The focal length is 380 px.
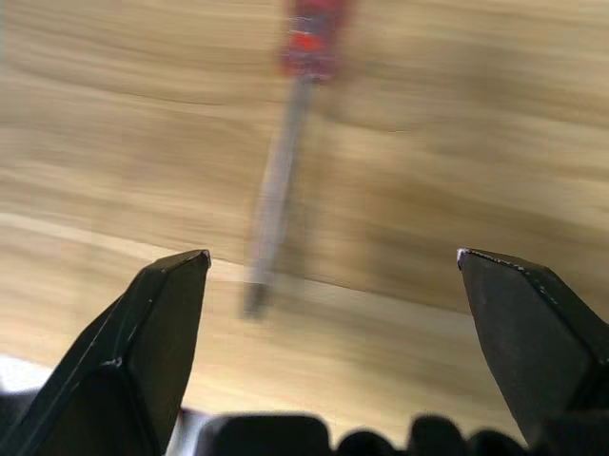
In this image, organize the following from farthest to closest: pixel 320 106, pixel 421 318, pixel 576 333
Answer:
pixel 320 106 → pixel 421 318 → pixel 576 333

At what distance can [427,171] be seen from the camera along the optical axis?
0.463ft

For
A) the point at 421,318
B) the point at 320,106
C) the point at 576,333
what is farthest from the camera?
the point at 320,106

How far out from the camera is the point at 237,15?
0.165 meters

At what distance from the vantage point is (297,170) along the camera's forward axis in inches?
5.77

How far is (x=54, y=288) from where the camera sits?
147 mm

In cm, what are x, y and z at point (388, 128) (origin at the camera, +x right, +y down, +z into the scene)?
(3.3, -4.0, 14.7)

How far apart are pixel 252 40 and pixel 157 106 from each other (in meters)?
0.050

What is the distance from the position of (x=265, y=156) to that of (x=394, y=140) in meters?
0.051

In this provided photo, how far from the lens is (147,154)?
15.6 cm

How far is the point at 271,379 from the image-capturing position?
13.1cm

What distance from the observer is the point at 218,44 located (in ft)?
0.536

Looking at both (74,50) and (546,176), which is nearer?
(546,176)

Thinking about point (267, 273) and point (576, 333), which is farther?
point (267, 273)

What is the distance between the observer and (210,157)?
0.152 meters

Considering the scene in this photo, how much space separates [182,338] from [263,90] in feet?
0.361

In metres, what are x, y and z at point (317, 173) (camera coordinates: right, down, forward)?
(0.005, -0.022, 0.146)

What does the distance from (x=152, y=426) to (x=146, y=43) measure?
165 mm

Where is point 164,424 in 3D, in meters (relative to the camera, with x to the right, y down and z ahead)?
(-0.027, 0.037, 0.071)

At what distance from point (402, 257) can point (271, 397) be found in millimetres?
67

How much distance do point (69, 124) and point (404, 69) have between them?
0.478 ft

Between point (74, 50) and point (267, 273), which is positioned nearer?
point (267, 273)

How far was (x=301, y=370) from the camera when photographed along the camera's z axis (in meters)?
0.130
